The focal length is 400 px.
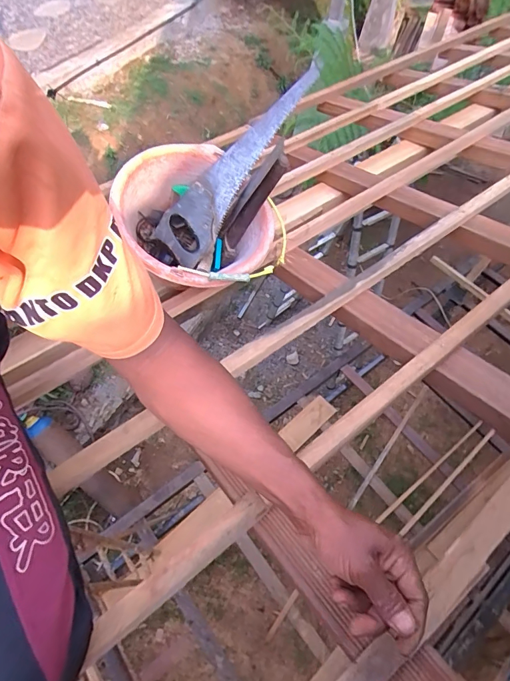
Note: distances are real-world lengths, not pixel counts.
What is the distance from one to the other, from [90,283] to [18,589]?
273 mm

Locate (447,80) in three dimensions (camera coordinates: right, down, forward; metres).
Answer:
(0.688, -0.926, 1.419)

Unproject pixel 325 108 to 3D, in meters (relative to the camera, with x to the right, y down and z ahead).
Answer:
(0.249, -0.813, 1.396)

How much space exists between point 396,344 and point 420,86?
3.854 feet

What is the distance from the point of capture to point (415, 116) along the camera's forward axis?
4.003 ft

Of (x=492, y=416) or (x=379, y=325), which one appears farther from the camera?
(x=379, y=325)

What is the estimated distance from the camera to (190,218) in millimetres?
750

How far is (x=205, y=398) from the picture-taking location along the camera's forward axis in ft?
1.324

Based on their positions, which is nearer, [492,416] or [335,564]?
[335,564]

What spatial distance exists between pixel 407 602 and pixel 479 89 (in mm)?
1648

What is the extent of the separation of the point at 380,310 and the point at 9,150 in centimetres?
64.8

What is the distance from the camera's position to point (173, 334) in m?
0.405

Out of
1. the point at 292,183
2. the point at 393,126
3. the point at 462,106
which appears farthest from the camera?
the point at 462,106

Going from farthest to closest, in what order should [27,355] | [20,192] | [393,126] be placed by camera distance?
[393,126] > [27,355] > [20,192]

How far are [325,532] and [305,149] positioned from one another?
41.61 inches

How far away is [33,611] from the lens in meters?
0.342

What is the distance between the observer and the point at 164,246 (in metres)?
0.759

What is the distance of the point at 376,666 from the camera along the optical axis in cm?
38.0

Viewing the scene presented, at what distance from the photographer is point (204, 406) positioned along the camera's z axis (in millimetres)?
404

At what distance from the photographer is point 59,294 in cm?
28.3

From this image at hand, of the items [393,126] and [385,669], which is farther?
[393,126]

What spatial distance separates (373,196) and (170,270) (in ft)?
1.871

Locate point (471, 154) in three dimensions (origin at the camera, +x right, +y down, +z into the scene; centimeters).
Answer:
(63.0, -54.3, 115.9)
